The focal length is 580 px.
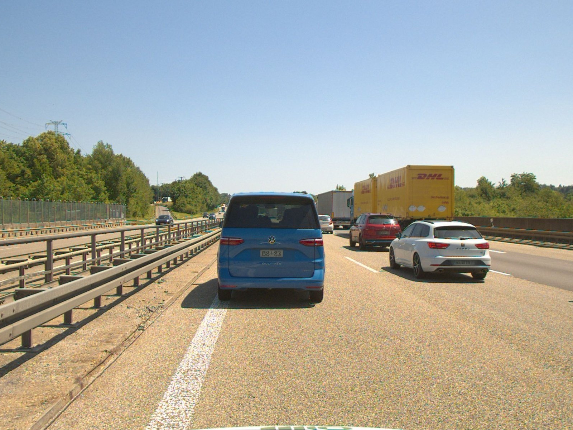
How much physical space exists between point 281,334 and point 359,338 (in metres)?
1.00

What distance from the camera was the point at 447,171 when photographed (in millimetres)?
30746

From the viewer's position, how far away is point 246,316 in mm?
8686

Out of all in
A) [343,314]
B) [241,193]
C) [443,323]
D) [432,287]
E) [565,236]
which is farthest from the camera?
[565,236]

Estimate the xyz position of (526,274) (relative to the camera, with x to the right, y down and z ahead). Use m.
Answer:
(6.57, 1.56, 15.95)

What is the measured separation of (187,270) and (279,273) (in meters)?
6.10

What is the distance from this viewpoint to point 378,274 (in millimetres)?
15491

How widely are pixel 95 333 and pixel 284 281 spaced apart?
341 centimetres

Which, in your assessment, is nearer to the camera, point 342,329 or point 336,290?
point 342,329

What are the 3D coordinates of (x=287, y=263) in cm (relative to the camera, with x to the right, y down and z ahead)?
(2, 77, 959)

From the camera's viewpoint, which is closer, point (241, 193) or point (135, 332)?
point (135, 332)

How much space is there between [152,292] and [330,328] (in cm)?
421

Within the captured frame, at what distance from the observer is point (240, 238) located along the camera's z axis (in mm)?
9534

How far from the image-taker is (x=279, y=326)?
7983 millimetres

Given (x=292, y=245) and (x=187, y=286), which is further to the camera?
(x=187, y=286)

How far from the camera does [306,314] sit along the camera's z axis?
9079 millimetres

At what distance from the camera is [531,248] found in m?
28.9

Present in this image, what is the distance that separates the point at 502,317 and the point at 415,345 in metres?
2.81

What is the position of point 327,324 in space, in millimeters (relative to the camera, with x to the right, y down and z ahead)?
(567, 1463, 8119)

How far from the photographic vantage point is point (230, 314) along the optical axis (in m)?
8.84

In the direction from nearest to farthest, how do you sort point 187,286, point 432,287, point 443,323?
1. point 443,323
2. point 187,286
3. point 432,287

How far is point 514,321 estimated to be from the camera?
8.69 m

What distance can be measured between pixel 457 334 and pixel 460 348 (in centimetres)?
84
